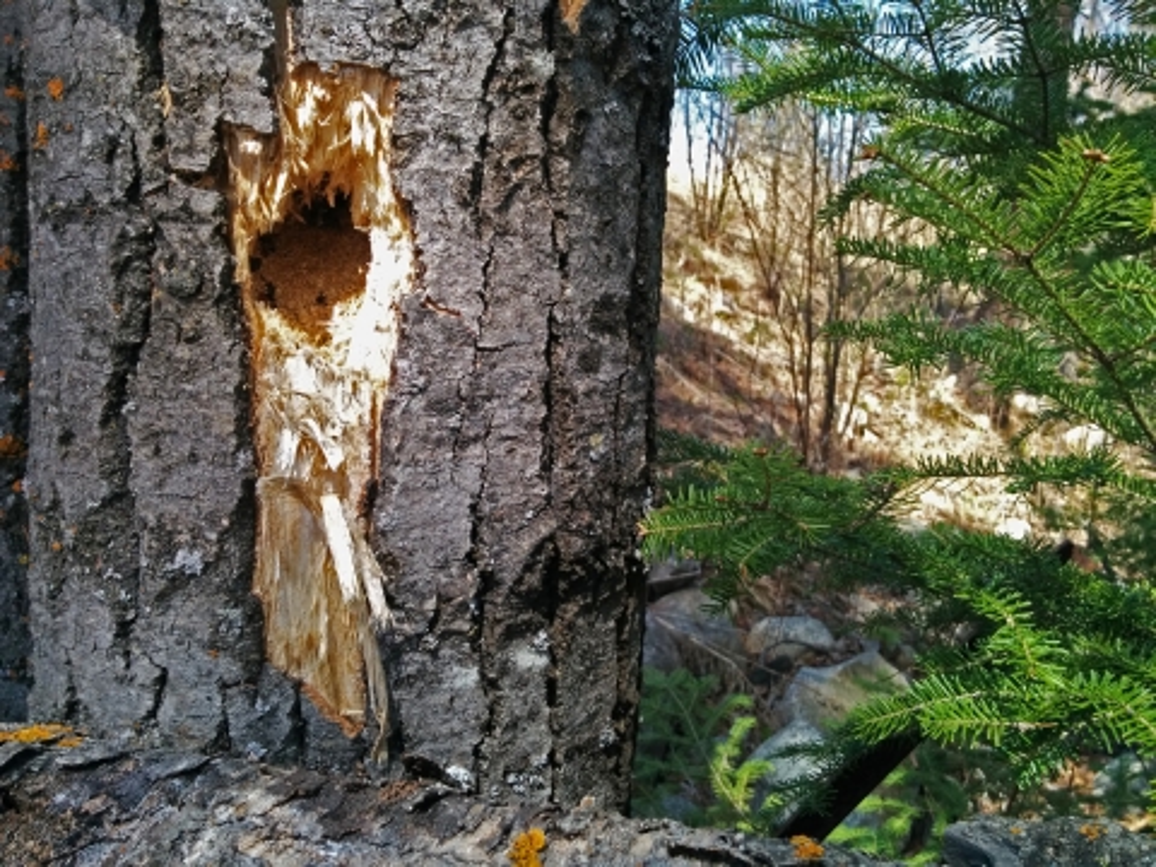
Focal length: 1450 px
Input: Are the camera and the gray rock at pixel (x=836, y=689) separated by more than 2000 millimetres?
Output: yes
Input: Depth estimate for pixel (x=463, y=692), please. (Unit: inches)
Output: Around 44.7 inches.
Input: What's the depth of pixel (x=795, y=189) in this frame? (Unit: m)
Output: Around 3.587 metres.
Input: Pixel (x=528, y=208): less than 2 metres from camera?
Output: yes
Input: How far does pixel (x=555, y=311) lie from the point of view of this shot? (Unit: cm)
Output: Its depth is about 112.6 centimetres.
